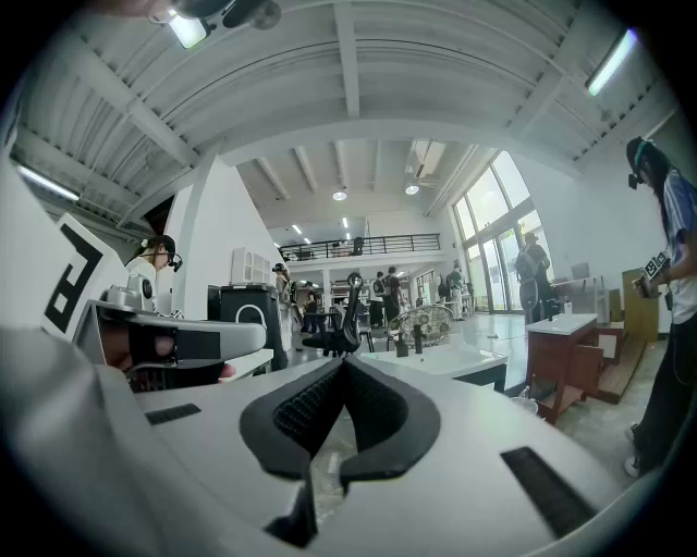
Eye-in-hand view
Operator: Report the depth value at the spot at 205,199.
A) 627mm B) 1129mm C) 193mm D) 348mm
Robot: B)
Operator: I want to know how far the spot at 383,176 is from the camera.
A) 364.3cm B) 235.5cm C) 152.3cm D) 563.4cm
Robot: D)
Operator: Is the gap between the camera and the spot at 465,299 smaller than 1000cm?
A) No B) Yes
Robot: B)
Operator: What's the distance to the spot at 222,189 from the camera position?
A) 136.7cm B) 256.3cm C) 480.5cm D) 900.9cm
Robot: A)
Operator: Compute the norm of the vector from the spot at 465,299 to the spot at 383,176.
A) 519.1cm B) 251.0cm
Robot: A)
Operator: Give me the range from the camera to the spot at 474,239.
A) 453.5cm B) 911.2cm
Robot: A)
